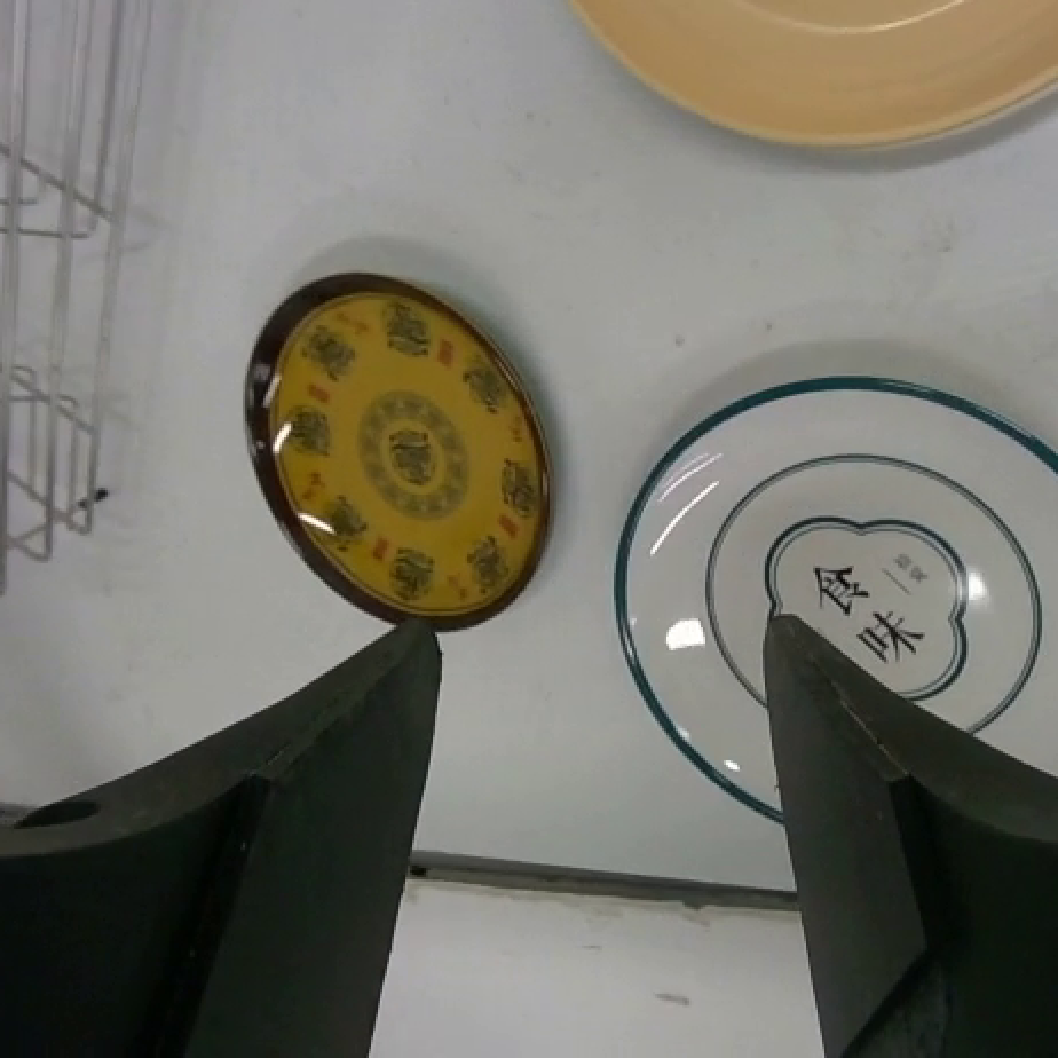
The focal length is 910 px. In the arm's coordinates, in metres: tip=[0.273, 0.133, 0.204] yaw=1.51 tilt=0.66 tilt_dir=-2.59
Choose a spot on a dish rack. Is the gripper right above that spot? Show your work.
Dish rack: at (19, 51)
Where the gripper would land: (834, 404)
Error right in the image ≈ -0.354 m
Error up in the image ≈ 0.129 m
Image right, in the arm's axes = (cos(yaw), sin(yaw)) = (cos(1.51), sin(1.51)) = (0.061, 0.998)
Image up, in the arm's axes = (-sin(yaw), cos(yaw)) = (-0.998, 0.061)
Move = error right × image right + error up × image up = -0.354 × (0.061, 0.998) + 0.129 × (-0.998, 0.061) = (-0.150, -0.345) m
Target = tip + move = (0.273, 0.133) + (-0.150, -0.345) = (0.123, -0.212) m
Distance to move = √((-0.150)² + (-0.345)²) = 0.376 m
Lined up (within 0.02 m)? 0.376 ≥ 0.02, so no
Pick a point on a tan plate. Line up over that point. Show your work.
Tan plate: at (814, 51)
Where the gripper would land: (834, 404)
Error right in the image ≈ -0.009 m
Error up in the image ≈ 0.107 m
Image right, in the arm's axes = (cos(yaw), sin(yaw)) = (cos(1.51), sin(1.51)) = (0.061, 0.998)
Image up, in the arm's axes = (-sin(yaw), cos(yaw)) = (-0.998, 0.061)
Move = error right × image right + error up × image up = -0.009 × (0.061, 0.998) + 0.107 × (-0.998, 0.061) = (-0.107, -0.002) m
Target = tip + move = (0.273, 0.133) + (-0.107, -0.002) = (0.166, 0.131) m
Distance to move = √((-0.107)² + (-0.002)²) = 0.107 m
Lined up before the move (within 0.02 m)? 0.107 ≥ 0.02, so no
